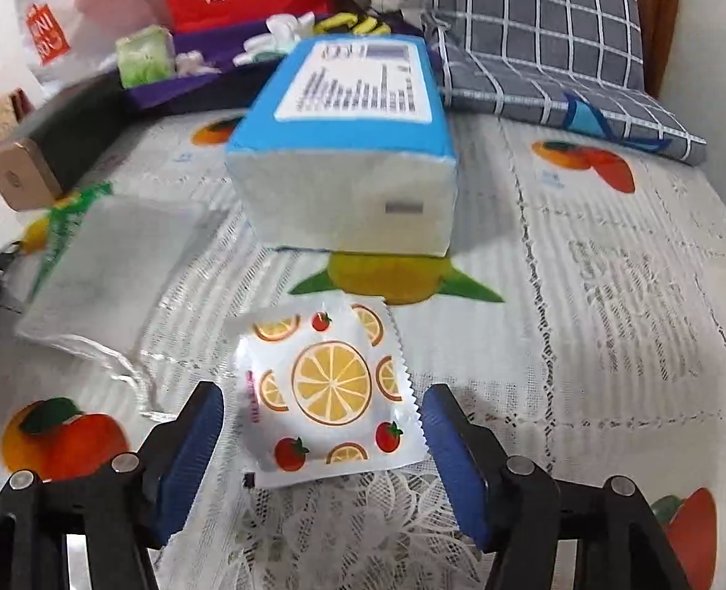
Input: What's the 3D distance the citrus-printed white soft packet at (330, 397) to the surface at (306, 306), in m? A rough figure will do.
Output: 0.04 m
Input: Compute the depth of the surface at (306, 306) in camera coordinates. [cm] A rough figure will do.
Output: 15 cm
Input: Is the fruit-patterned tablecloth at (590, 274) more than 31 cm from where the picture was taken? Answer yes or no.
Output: no
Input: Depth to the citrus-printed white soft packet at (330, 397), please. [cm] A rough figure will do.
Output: 12 cm
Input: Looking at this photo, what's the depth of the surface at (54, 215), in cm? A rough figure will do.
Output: 19 cm
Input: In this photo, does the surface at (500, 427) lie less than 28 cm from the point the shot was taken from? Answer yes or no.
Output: yes
